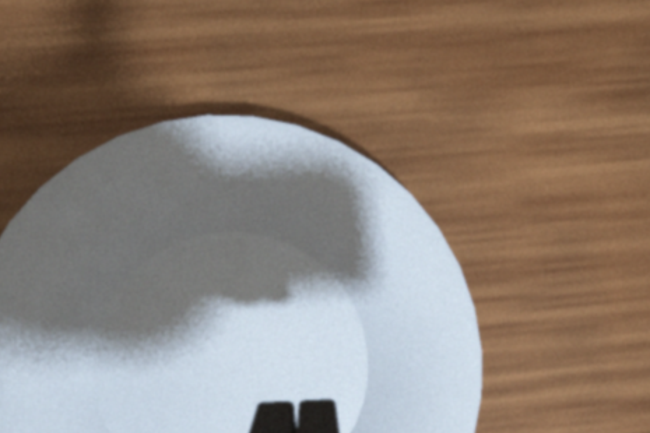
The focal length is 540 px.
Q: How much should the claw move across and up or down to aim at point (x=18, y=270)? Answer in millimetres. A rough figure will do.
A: The move is 82 millimeters left and 12 millimeters up.
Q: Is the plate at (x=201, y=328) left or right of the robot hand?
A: Left, that's it.
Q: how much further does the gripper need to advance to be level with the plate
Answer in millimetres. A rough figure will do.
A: 58 millimeters or so.
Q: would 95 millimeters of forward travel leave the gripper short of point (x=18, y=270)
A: No
